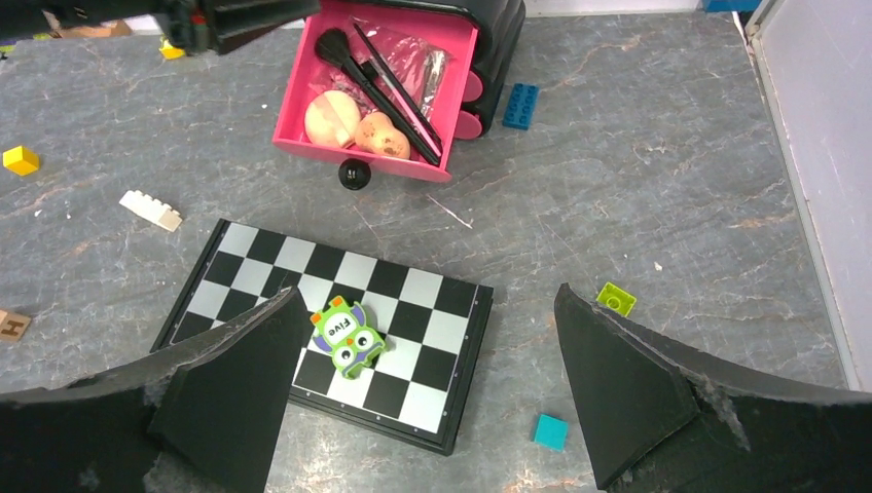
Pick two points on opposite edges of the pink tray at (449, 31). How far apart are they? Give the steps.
Real span ~ 16.9 cm
Edges: (293, 70), (460, 102)
Span in pixels = sqrt((460 - 293)**2 + (102 - 70)**2) = 170 px
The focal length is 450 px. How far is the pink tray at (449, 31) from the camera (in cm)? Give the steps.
Depth = focal length * real span / span in pixels = 450 * 16.9 / 170 = 44.7 cm
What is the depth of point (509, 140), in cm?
54.5
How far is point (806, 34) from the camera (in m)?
0.516
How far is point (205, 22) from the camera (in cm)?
27.3
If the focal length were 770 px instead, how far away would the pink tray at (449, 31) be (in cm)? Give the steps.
Depth = focal length * real span / span in pixels = 770 * 16.9 / 170 = 76.5 cm
